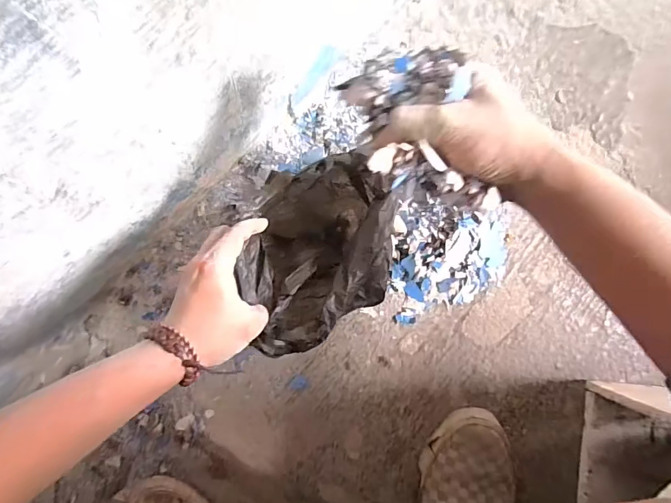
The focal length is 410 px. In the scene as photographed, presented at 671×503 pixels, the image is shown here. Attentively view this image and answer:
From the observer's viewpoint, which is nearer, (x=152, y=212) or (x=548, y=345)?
(x=152, y=212)

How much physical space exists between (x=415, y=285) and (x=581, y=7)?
423 mm

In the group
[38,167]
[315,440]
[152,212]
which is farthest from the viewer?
[315,440]

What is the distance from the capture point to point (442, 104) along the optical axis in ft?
0.871

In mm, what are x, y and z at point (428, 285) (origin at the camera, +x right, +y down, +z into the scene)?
(112, 42, 505)

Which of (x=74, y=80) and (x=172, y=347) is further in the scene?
(x=172, y=347)

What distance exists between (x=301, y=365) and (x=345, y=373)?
5.5 centimetres

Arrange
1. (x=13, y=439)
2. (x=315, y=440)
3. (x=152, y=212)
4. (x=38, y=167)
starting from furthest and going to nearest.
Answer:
(x=315, y=440)
(x=152, y=212)
(x=38, y=167)
(x=13, y=439)

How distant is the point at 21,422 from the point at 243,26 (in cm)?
30.8

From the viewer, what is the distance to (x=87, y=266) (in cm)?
40.5

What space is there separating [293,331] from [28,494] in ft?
0.682

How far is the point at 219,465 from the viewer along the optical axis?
1.634ft

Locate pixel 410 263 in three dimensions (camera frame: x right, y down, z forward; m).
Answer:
(0.087, 0.014, 0.490)

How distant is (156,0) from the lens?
233 mm

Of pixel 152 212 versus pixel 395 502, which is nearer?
pixel 152 212

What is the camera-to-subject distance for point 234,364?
0.488 m

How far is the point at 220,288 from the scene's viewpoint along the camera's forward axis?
30.7 cm

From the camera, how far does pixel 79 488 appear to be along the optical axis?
0.504 meters

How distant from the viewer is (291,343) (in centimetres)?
36.4

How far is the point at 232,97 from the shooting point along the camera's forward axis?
376 millimetres

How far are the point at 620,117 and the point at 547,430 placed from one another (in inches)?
15.71

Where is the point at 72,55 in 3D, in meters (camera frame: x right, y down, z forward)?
(-0.145, -0.109, 0.218)

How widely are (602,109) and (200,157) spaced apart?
496 mm
